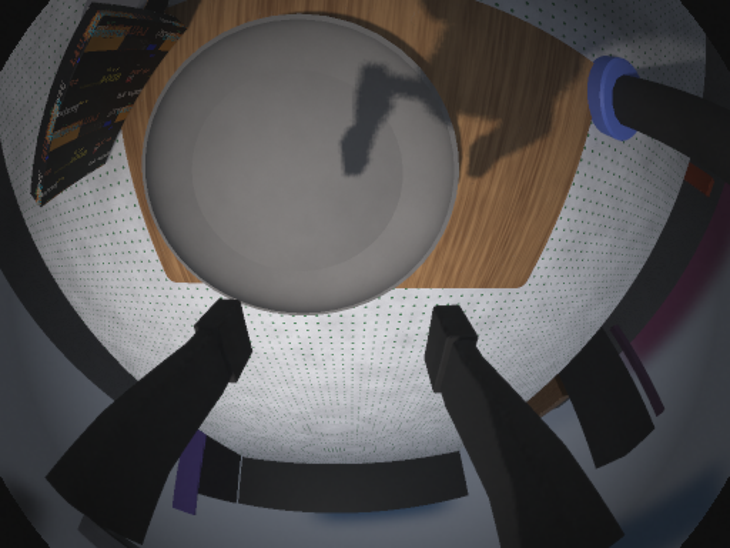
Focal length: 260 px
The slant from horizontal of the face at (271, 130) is 0°.
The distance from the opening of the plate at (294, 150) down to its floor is 1 inch.
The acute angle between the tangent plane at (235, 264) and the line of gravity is 64°.
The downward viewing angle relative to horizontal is 50°.
